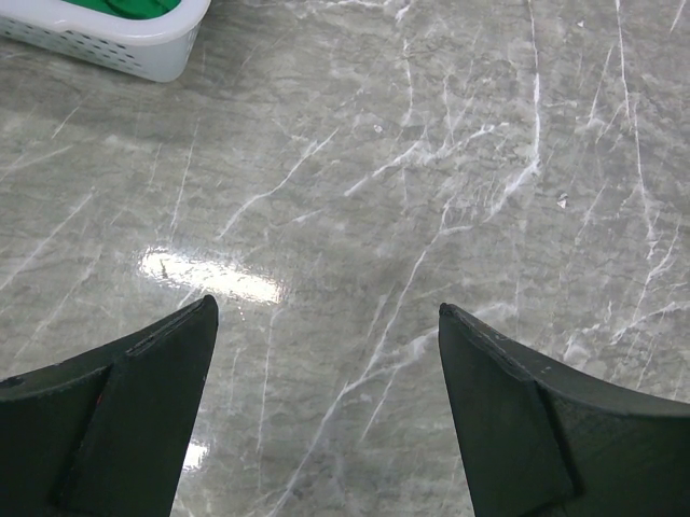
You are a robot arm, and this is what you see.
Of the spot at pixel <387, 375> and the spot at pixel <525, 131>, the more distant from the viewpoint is the spot at pixel <525, 131>.
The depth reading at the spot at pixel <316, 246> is 32 cm.
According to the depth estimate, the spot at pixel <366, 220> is 33 cm from the camera.
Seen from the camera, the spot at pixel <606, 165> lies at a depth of 39 cm.
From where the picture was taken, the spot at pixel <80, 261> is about 29 cm away.
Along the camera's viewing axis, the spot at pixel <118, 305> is 29 cm out.
